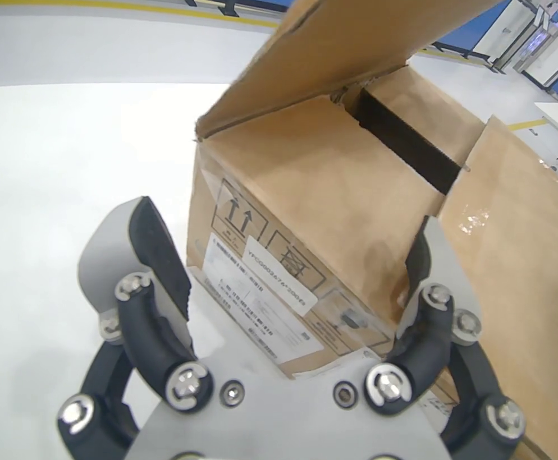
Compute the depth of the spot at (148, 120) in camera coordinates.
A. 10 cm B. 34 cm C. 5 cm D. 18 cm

B.

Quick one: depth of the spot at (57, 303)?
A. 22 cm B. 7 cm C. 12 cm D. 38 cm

A.

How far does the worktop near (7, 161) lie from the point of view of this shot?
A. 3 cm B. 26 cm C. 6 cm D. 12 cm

B.

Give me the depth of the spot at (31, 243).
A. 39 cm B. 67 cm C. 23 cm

C.

